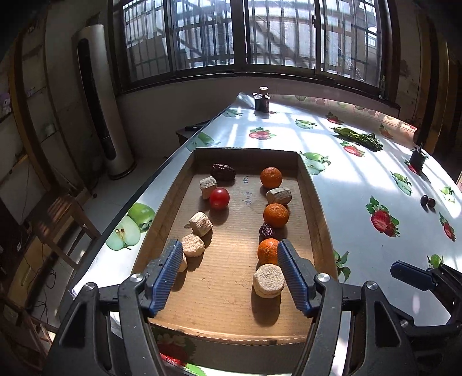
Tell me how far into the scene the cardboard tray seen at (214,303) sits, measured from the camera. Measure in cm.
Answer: 16.0 cm
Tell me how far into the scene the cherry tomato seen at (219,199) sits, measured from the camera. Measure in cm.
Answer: 24.2 cm
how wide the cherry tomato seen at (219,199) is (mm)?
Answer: 28 mm
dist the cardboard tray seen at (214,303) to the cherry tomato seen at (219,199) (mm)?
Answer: 135 mm
